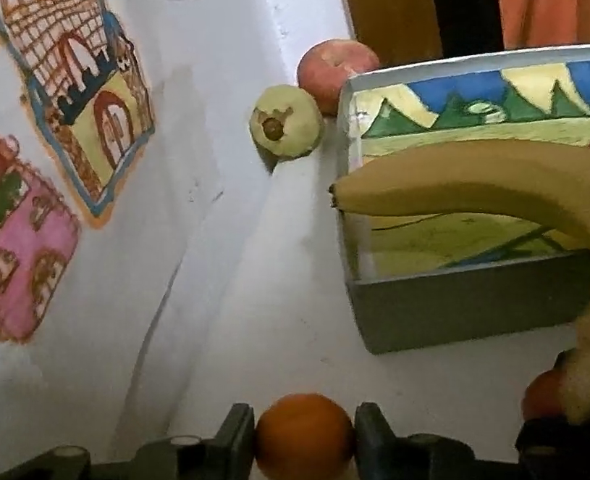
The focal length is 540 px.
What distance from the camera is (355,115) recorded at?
0.38m

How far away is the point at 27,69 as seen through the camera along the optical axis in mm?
147

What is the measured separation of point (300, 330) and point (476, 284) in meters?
0.08

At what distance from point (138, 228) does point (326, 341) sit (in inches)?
3.53

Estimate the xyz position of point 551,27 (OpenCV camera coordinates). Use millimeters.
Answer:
(344, -296, 629)

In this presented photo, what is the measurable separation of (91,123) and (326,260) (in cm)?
13.8

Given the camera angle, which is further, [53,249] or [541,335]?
[541,335]

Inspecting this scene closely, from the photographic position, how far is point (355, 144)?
0.34 meters

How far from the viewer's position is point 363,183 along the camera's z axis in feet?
0.72

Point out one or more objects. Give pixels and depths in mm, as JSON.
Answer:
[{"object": "red apple", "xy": [335, 64], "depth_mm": 408}, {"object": "banana", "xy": [552, 191], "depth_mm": 164}, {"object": "box", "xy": [444, 293], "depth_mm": 186}, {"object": "pale green fruit", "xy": [287, 121], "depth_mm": 360}, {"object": "small orange", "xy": [304, 440], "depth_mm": 150}]

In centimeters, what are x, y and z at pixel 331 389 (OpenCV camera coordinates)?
(1.4, 5.6, 19.7)

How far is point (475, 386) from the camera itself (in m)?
0.18

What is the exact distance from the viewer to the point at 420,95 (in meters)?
0.39

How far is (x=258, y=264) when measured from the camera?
0.926 feet

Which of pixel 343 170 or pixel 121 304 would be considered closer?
pixel 121 304

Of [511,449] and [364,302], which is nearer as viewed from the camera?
[511,449]

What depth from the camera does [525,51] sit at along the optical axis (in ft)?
1.23

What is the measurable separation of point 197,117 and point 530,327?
0.642 ft
